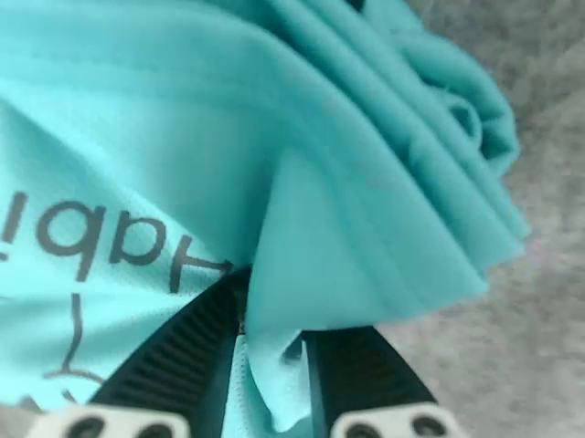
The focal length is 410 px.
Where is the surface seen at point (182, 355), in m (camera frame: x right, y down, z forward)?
(-0.024, 0.032, 0.094)

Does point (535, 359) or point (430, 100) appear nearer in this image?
point (430, 100)

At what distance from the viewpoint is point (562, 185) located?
0.11 m

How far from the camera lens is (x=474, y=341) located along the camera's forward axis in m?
0.15

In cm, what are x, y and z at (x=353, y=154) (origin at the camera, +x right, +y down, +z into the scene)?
(1.5, -1.5, 10.0)

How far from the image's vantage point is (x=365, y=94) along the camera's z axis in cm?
9.7

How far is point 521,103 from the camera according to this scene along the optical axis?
0.315 feet

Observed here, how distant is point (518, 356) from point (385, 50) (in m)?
0.12

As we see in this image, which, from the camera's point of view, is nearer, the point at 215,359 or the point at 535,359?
the point at 215,359

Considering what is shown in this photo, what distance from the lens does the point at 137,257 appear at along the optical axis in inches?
5.27

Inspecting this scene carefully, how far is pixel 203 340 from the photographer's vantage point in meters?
0.10

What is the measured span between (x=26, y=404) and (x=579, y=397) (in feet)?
0.74

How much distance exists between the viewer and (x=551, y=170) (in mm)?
106

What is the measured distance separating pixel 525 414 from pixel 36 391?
20.2 centimetres

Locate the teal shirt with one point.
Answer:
(183, 137)

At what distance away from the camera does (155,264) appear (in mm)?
134

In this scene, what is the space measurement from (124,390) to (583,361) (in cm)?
16.3
